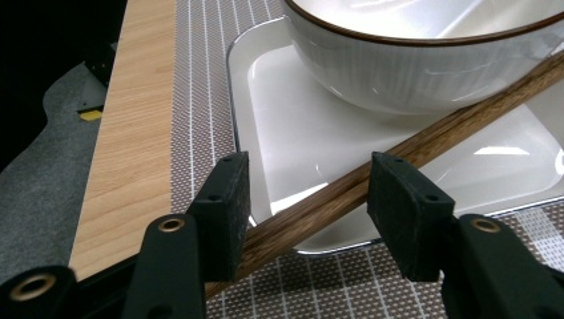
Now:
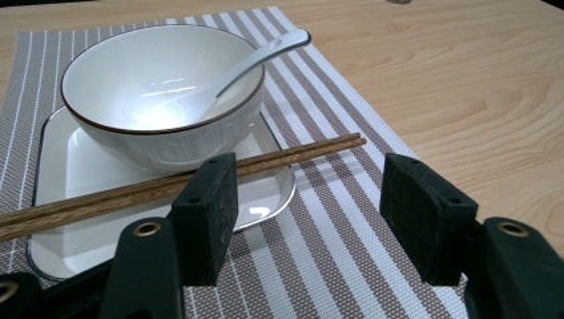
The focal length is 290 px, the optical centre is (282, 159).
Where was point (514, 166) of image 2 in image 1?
out of view
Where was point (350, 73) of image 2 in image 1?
out of view
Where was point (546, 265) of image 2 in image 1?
on the gripper
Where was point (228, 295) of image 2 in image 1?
hidden
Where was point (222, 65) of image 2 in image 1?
out of view
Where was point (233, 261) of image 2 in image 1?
hidden
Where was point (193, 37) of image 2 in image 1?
out of view
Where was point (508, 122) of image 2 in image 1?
out of view
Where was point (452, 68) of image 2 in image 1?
out of view
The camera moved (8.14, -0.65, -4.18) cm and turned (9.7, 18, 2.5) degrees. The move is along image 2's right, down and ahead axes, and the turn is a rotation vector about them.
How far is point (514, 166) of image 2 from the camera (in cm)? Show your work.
In image 1: out of view, so can't triangulate
Estimated depth: about 23.5 cm
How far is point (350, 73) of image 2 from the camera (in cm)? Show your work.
In image 1: out of view, so can't triangulate
Estimated depth: about 30.7 cm
